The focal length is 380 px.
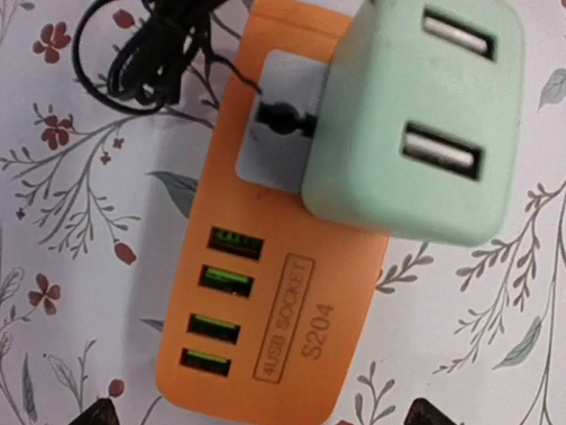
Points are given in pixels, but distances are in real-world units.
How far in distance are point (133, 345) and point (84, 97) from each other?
8.7 centimetres

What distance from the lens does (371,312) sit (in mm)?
123

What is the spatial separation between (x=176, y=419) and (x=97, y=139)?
10.2 centimetres

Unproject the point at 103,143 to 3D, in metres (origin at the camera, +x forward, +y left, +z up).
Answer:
(0.117, 0.060, 0.024)

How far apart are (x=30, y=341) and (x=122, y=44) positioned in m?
0.113

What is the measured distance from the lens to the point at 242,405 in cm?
8.9

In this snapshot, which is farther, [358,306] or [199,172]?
[199,172]

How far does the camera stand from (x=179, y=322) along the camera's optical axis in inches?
3.48

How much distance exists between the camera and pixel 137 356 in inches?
4.64

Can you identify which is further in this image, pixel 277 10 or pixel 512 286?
pixel 512 286

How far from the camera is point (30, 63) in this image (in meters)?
0.115

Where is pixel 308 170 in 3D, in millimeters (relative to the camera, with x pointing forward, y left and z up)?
(82, -5, 9)

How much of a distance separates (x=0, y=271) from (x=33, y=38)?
8.9 centimetres

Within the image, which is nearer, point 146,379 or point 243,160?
point 243,160

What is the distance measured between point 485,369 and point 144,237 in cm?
13.5

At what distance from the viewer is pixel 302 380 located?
0.297 feet

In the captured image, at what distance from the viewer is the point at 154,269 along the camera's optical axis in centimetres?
11.8

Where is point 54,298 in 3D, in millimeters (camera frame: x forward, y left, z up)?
(116, 80, -30)

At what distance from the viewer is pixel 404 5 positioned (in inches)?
1.80

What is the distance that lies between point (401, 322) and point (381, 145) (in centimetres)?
9.6

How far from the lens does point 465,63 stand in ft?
0.152
